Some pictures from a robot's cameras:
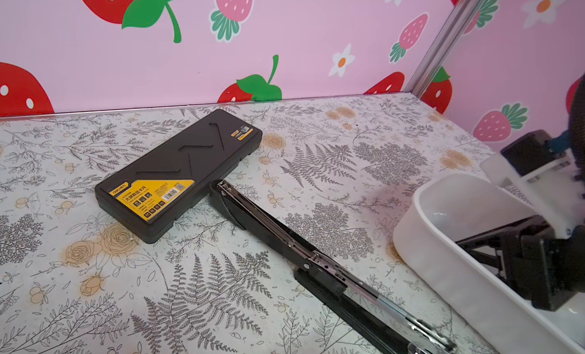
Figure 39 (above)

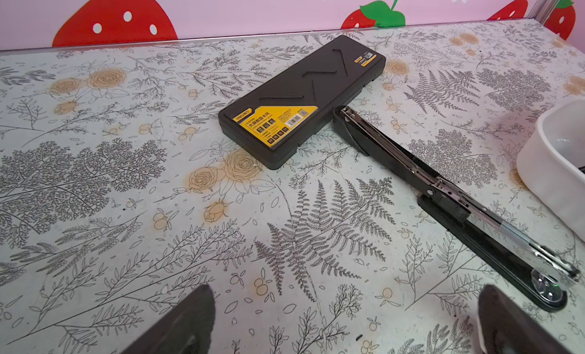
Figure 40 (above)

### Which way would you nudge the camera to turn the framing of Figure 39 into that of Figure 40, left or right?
left

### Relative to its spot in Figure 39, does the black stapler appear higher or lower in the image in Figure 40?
higher

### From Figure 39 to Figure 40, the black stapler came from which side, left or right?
left

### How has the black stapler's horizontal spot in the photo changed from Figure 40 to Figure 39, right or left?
left

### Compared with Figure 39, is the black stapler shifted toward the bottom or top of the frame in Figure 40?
top

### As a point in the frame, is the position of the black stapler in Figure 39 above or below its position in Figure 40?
below

